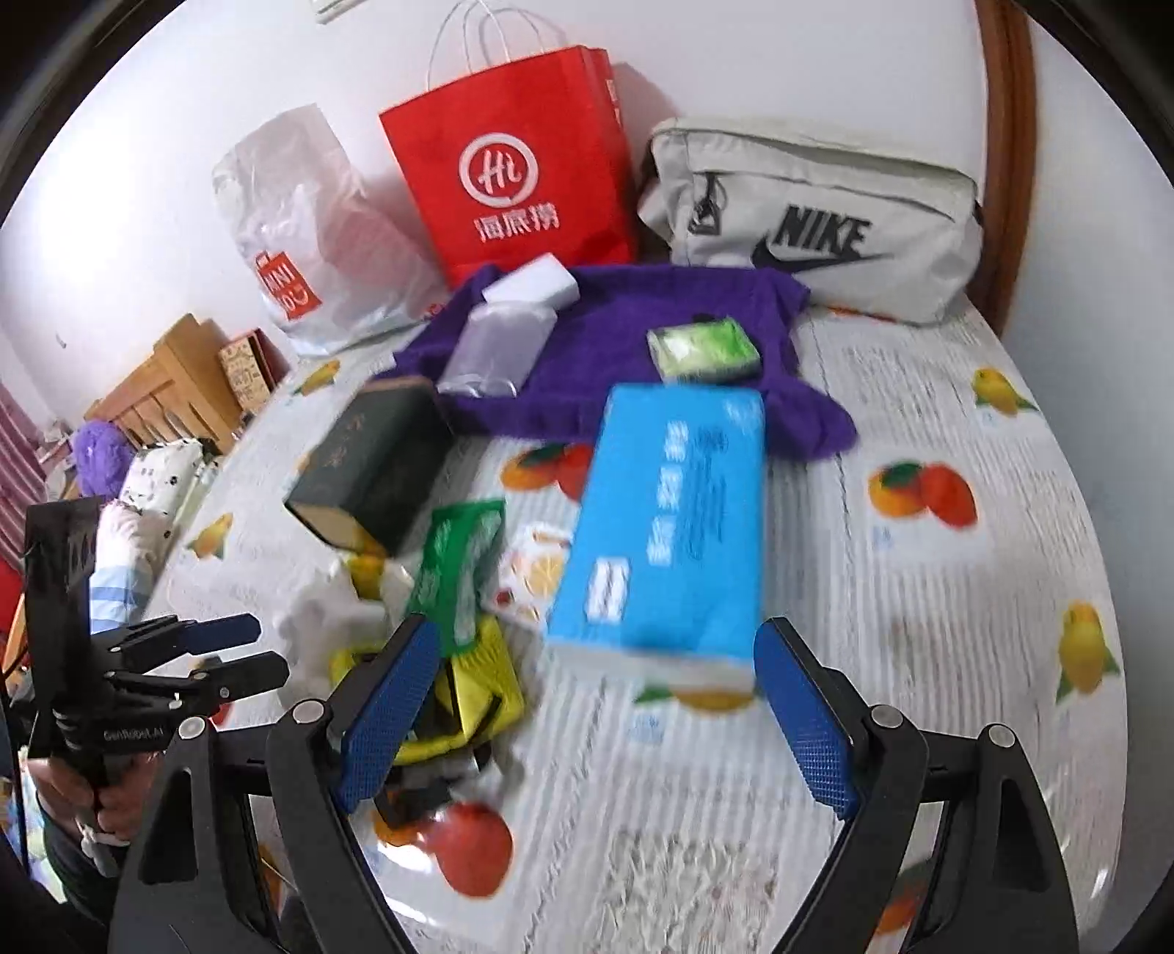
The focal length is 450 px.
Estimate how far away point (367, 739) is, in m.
0.069
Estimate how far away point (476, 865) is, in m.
0.161
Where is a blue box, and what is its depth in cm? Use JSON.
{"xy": [667, 520], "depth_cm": 19.3}
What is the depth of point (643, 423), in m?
0.234
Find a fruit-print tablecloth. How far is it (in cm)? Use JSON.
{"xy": [953, 586], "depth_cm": 19.5}
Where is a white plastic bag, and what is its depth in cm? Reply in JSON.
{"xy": [307, 227], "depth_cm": 34.5}
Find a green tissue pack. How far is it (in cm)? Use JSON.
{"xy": [704, 348], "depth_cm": 31.1}
